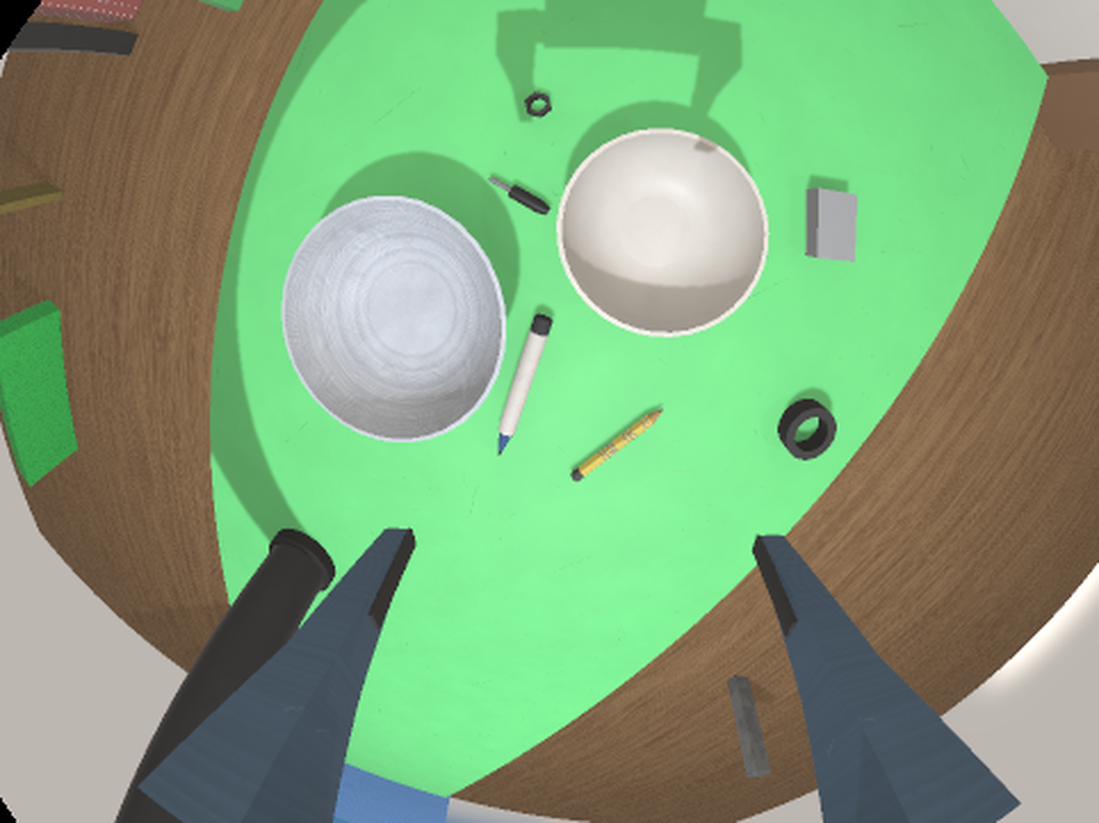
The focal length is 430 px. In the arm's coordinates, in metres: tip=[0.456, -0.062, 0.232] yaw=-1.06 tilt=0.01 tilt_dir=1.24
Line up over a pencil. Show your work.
Pencil: pixel (614, 445)
Where the gripper would land: (590, 325)
Offset right in the image ≈ 0.022 m
Offset up in the image ≈ -0.095 m
Image right, in the arm's axes = (cos(yaw), sin(yaw)) = (cos(-1.06), sin(-1.06)) = (0.489, -0.872)
Image up, in the arm's axes = (-sin(yaw), cos(yaw)) = (0.872, 0.489)
Move = offset right * image right + offset up * image up = 0.022 * (0.489, -0.872) + (-0.095) * (0.872, 0.489) = (-0.072, -0.066) m
New position = tip + move = (0.456, -0.062) + (-0.072, -0.066) = (0.384, -0.128) m
Length of the move = sqrt((-0.072)^2 + (-0.066)^2) = 0.098 m
Lined up before moving (within 0.02 m)? 0.098 >= 0.02, so no
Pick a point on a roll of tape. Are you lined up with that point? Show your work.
Roll of tape: pixel (815, 438)
Where the gripper would land: (590, 325)
Offset right in the image ≈ 0.198 m
Offset up in the image ≈ -0.086 m
Image right, in the arm's axes = (cos(yaw), sin(yaw)) = (cos(-1.06), sin(-1.06)) = (0.489, -0.872)
Image up, in the arm's axes = (-sin(yaw), cos(yaw)) = (0.872, 0.489)
Move = offset right * image right + offset up * image up = 0.198 * (0.489, -0.872) + (-0.086) * (0.872, 0.489) = (0.022, -0.215) m
New position = tip + move = (0.456, -0.062) + (0.022, -0.215) = (0.478, -0.277) m
Length of the move = sqrt(0.022^2 + (-0.215)^2) = 0.216 m
Lined up (within 0.02 m)? 0.216 >= 0.02, so no
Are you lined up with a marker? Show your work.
Marker: pixel (523, 377)
Where the gripper would land: (590, 325)
Offset right in the image ≈ -0.048 m
Offset up in the image ≈ -0.036 m
Image right, in the arm's axes = (cos(yaw), sin(yaw)) = (cos(-1.06), sin(-1.06)) = (0.489, -0.872)
Image up, in the arm's axes = (-sin(yaw), cos(yaw)) = (0.872, 0.489)
Move = offset right * image right + offset up * image up = -0.048 * (0.489, -0.872) + (-0.036) * (0.872, 0.489) = (-0.055, 0.024) m
New position = tip + move = (0.456, -0.062) + (-0.055, 0.024) = (0.401, -0.038) m
Length of the move = sqrt((-0.055)^2 + 0.024^2) = 0.060 m
Lined up (within 0.02 m)? 0.060 >= 0.02, so no
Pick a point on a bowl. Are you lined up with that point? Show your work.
Bowl: pixel (662, 233)
Where the gripper would land: (590, 325)
Offset right in the image ≈ 0.049 m
Offset up in the image ≈ 0.069 m
Image right, in the arm's axes = (cos(yaw), sin(yaw)) = (cos(-1.06), sin(-1.06)) = (0.489, -0.872)
Image up, in the arm's axes = (-sin(yaw), cos(yaw)) = (0.872, 0.489)
Move = offset right * image right + offset up * image up = 0.049 * (0.489, -0.872) + 0.069 * (0.872, 0.489) = (0.084, -0.009) m
New position = tip + move = (0.456, -0.062) + (0.084, -0.009) = (0.540, -0.071) m
Length of the move = sqrt(0.084^2 + (-0.009)^2) = 0.084 m
Lined up (within 0.02 m)? 0.084 >= 0.02, so no
